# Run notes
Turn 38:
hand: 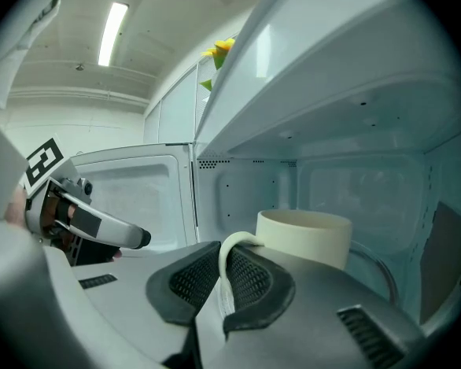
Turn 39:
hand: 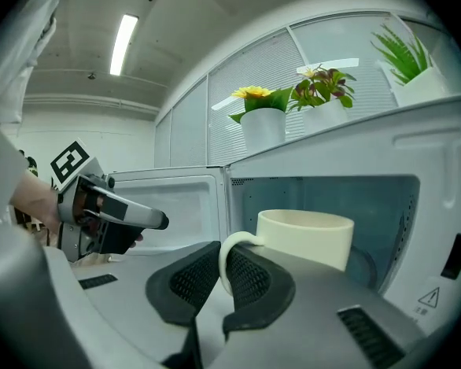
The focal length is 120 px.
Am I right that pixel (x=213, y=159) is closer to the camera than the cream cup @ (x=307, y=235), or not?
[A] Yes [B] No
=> [B] No
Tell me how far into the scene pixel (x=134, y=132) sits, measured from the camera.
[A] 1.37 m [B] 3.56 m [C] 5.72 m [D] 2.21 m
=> [D] 2.21 m
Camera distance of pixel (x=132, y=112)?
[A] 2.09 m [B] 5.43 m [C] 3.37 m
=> [A] 2.09 m
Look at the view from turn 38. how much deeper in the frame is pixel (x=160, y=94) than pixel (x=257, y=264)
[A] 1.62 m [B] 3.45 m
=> [A] 1.62 m
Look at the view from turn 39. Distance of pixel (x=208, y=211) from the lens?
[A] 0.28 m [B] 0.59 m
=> [A] 0.28 m
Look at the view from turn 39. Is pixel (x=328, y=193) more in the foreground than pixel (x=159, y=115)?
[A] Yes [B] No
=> [A] Yes
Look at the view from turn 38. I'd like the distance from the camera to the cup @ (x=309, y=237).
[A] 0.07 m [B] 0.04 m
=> [A] 0.07 m
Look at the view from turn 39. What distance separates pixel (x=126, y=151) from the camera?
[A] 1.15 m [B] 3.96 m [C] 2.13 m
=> [C] 2.13 m
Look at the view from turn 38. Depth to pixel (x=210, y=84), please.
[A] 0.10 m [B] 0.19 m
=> [B] 0.19 m
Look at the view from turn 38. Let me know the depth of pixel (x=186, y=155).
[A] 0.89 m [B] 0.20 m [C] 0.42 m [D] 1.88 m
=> [B] 0.20 m
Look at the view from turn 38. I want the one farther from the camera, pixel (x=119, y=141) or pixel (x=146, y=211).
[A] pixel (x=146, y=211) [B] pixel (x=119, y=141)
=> [B] pixel (x=119, y=141)
